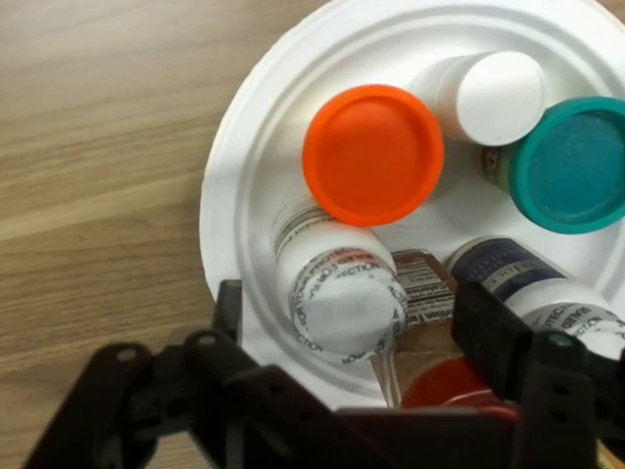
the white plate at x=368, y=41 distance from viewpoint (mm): 201
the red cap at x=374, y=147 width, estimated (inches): 1.9
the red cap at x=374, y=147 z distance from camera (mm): 173
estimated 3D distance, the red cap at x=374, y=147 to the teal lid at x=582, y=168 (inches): 3.2
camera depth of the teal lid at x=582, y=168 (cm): 18.0
